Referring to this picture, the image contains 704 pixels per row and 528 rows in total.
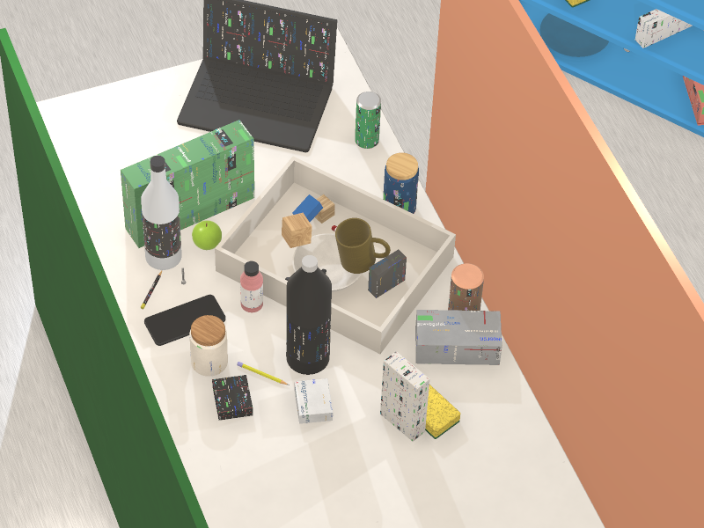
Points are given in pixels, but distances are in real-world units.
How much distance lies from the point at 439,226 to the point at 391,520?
26.87 inches

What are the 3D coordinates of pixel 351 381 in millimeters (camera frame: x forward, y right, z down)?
(4428, -1, 236)

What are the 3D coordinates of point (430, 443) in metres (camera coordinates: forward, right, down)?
(4.339, 0.155, 0.354)

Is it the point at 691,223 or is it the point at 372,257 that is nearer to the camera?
the point at 372,257

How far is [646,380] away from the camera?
4559mm

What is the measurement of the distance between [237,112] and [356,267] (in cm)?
54.6

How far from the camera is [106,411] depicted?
469.4cm

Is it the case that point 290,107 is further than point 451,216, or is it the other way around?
point 451,216

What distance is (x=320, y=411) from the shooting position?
4345 mm

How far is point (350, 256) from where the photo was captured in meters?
4.491

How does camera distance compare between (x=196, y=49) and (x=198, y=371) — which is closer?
(x=198, y=371)

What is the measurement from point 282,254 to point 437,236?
327 mm

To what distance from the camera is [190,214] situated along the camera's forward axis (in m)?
4.638

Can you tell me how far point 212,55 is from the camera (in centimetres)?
494.3

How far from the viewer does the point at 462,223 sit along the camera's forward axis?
5.456 meters

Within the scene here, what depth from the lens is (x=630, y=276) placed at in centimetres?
448.4

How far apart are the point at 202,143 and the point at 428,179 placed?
118.3 centimetres

